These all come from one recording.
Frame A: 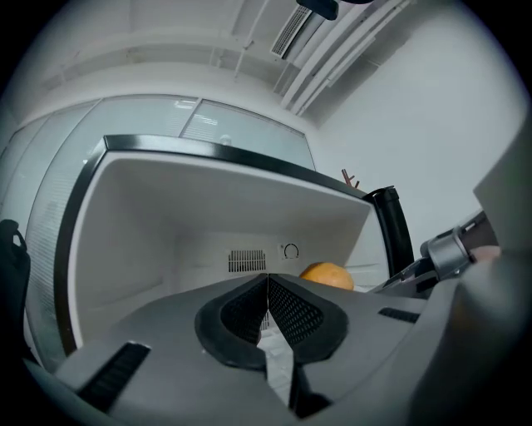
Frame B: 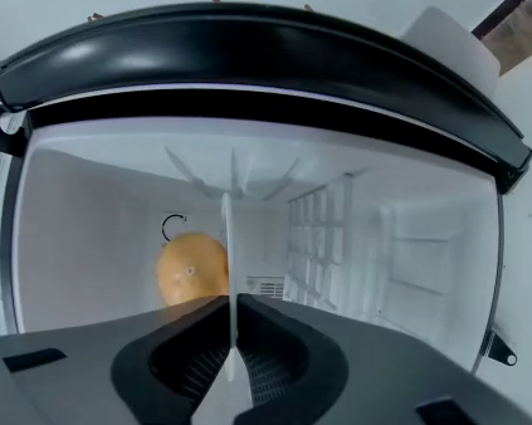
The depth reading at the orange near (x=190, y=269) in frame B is 121 mm.
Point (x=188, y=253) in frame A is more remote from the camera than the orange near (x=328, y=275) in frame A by 63 mm.
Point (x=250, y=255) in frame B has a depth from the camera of 286 mm.
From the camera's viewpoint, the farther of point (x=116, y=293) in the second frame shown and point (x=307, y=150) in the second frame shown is point (x=116, y=293) in the second frame shown.
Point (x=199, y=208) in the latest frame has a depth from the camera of 277 mm.
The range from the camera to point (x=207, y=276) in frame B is 123 mm.
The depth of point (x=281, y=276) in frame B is 293 mm.
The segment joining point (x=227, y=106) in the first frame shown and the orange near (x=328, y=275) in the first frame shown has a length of 1305 mm.
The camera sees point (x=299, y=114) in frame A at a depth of 1279 mm.
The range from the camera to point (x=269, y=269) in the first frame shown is 281 mm.
